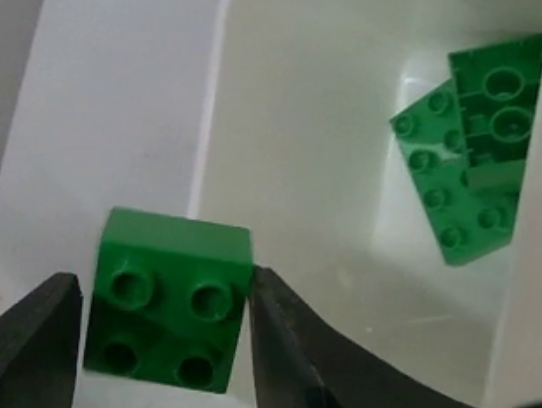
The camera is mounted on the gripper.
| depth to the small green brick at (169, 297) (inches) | 6 |
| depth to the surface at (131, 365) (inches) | 6 |
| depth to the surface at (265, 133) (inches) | 10 |
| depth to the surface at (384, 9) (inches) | 9 |
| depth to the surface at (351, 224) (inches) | 11 |
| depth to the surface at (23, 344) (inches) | 4 |
